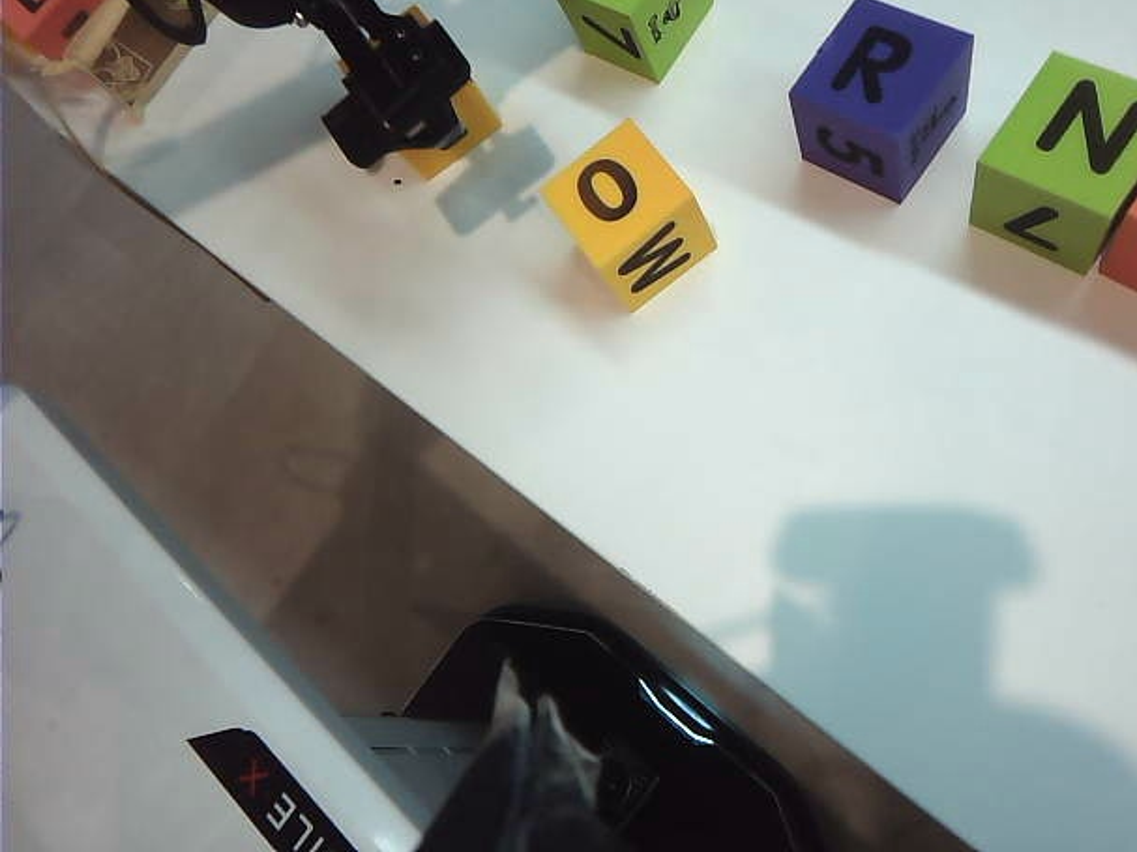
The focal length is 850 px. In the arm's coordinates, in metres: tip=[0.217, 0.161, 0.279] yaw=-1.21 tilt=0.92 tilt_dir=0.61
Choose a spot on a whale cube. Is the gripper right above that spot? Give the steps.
Whale cube: at (628, 212)
Where the gripper would land: (798, 708)
Error right in the image: about -0.052 m
Error up in the image: about 0.193 m
Image right, in the arm's axes = (cos(yaw), sin(yaw)) = (cos(-1.21), sin(-1.21)) = (0.353, -0.936)
Image up, in the arm's axes = (-sin(yaw), cos(yaw)) = (0.936, 0.353)
Move = error right * image right + error up * image up = -0.052 * (0.353, -0.936) + 0.193 * (0.936, 0.353) = (0.162, 0.117) m
New position = tip + move = (0.217, 0.161) + (0.162, 0.117) = (0.379, 0.278) m
Length of the move = sqrt(0.162^2 + 0.117^2) = 0.200 m
Lined up (within 0.02 m)? 0.200 >= 0.02, so no
